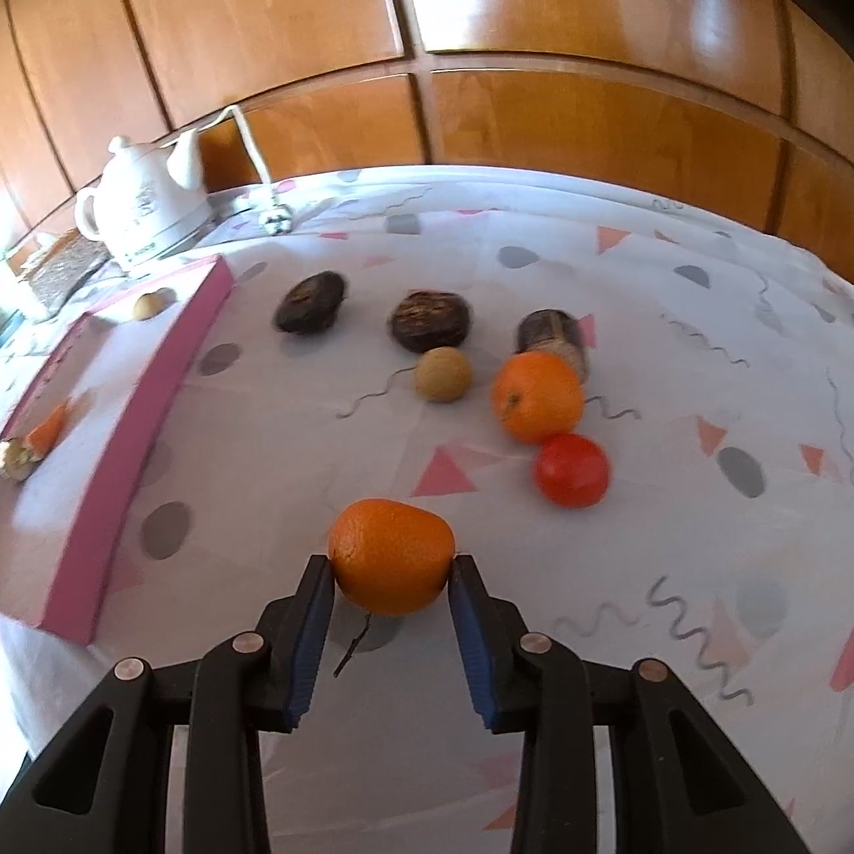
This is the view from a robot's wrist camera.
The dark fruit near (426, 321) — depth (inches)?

7.9 inches

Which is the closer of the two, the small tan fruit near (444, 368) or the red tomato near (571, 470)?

The red tomato

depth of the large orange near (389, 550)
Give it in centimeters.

11.2 centimeters

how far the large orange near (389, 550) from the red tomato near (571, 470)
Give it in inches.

3.0 inches

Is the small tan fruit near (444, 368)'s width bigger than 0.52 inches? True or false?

True

